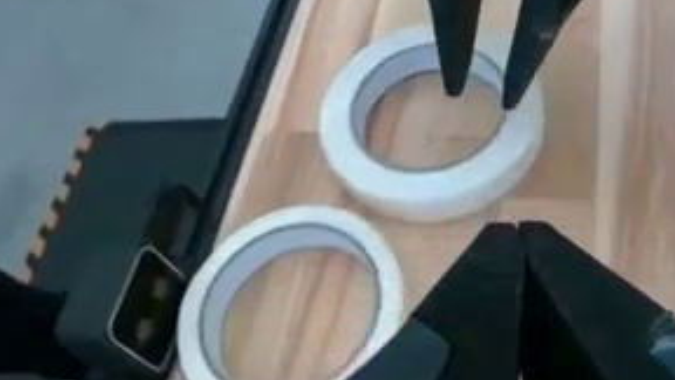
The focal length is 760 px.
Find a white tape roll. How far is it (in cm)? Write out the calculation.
Location: (303, 228)
Opposite edges: (181, 306), (401, 306)
Apparent size = 401 - 181 = 220 px
Actual size ≈ 9.9 cm
Depth = focal length × actual size / apparent size = 760 × 9.9 / 220 = 34.2 cm
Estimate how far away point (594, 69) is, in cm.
40.1
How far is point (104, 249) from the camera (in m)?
0.319
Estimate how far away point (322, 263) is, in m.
0.361
